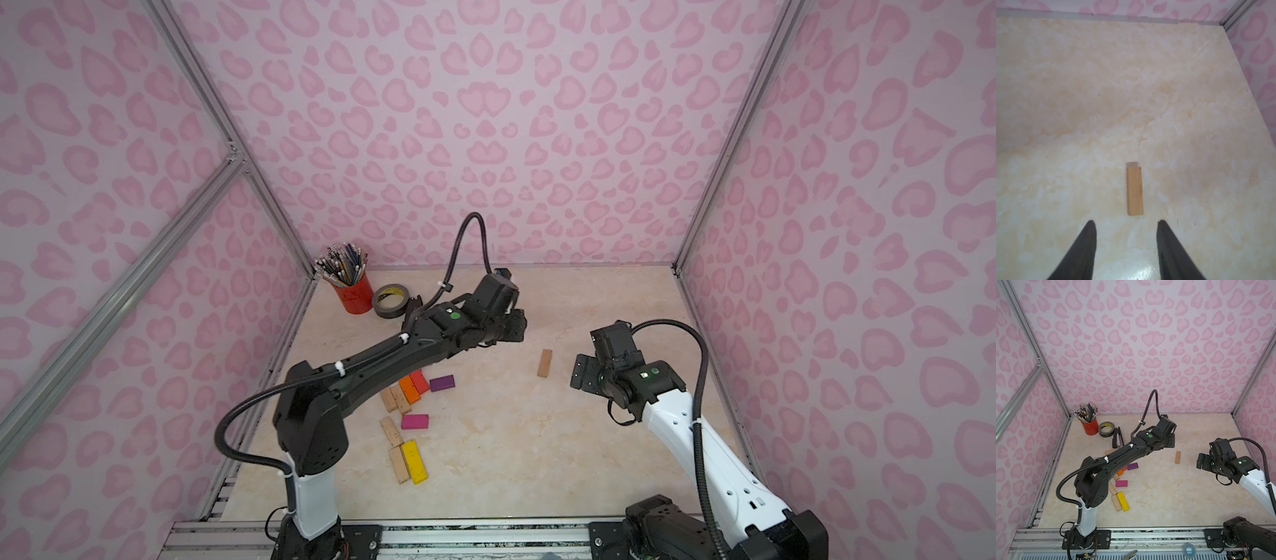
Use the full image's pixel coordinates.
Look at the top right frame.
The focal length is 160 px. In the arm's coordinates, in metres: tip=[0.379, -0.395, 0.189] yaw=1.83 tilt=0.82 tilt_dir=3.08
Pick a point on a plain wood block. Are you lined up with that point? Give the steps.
Plain wood block: at (1135, 191)
Going straight down, the gripper lands at: (1092, 204)
Gap right in the image ≈ 0.070 m
Gap up in the image ≈ 0.018 m
Image right, in the arm's axes = (cos(yaw), sin(yaw)) = (cos(1.83), sin(1.83)) = (-0.256, 0.967)
Image up, in the arm's axes = (-sin(yaw), cos(yaw)) = (-0.967, -0.256)
Move = gap right × image right + gap up × image up = 0.070 × (-0.256, 0.967) + 0.018 × (-0.967, -0.256) = (-0.035, 0.063) m
Goal = tip + move = (0.379, -0.395) + (-0.035, 0.063) = (0.344, -0.332) m
Distance to move = √((-0.035)² + 0.063²) = 0.072 m
Lined up (within 0.02 m)? 0.072 ≥ 0.02, so no
